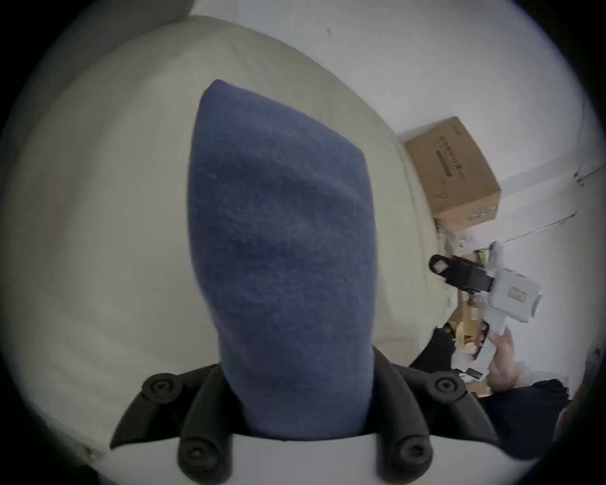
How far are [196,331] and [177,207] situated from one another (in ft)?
0.367

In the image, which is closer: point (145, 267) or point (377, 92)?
point (145, 267)

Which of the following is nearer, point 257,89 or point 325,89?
point 257,89

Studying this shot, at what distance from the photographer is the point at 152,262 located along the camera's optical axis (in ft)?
0.374

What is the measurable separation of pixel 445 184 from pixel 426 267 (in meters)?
0.660

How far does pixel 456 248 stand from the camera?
31.58 inches

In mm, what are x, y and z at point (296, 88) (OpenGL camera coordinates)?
(-16, 373, -327)

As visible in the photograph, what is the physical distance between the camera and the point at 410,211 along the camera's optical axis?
56.1 cm

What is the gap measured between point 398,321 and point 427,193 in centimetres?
95.0

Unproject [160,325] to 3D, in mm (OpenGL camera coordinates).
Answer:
(-115, -67, -105)

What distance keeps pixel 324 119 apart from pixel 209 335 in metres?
0.448

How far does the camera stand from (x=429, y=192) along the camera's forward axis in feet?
2.981

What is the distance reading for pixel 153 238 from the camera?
118 millimetres

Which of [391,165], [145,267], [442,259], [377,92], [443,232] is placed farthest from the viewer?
[443,232]

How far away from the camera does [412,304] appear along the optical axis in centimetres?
40.3

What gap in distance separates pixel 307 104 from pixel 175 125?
300mm

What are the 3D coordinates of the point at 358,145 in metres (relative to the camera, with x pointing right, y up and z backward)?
(0.147, 0.262, -0.421)

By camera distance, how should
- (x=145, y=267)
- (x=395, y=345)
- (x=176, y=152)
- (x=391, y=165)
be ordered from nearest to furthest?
1. (x=145, y=267)
2. (x=176, y=152)
3. (x=395, y=345)
4. (x=391, y=165)

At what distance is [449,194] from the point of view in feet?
2.631

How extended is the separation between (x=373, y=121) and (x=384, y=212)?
1.860 ft

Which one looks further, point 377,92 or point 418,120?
point 418,120

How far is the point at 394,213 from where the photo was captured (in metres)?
0.445

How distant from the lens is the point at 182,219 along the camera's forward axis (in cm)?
13.9
